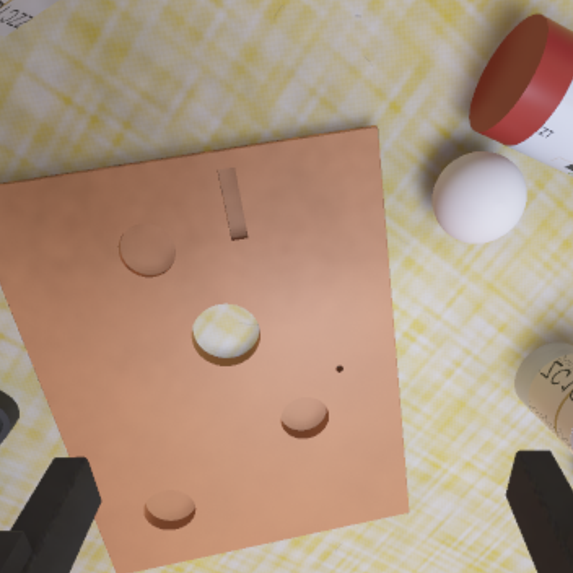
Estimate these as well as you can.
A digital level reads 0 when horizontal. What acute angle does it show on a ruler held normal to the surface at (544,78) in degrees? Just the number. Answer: 88
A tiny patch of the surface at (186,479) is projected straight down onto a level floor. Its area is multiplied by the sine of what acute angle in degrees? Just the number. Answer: 90
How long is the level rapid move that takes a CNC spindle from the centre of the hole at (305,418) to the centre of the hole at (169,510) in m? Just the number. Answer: 0.092
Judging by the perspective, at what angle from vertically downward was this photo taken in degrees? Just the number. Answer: 19
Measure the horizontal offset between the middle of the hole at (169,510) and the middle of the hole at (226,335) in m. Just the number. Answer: 0.109
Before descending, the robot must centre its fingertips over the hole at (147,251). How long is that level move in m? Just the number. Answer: 0.062
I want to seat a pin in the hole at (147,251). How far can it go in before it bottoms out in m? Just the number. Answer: 0.004
